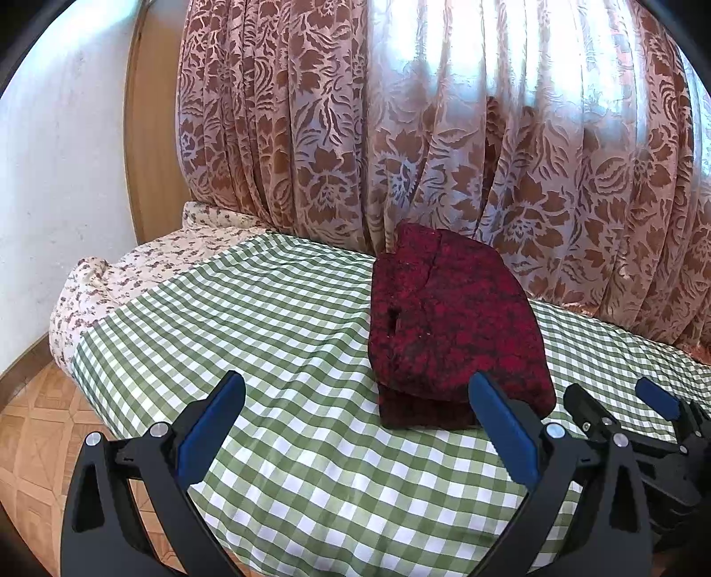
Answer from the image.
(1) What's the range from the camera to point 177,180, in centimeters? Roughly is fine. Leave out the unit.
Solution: 100
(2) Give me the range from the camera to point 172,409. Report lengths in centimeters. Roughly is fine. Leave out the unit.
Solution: 24
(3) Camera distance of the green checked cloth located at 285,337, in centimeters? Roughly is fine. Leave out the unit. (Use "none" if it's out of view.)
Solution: 38
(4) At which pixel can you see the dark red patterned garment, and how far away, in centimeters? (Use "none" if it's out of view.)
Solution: 449,329, 25 cm
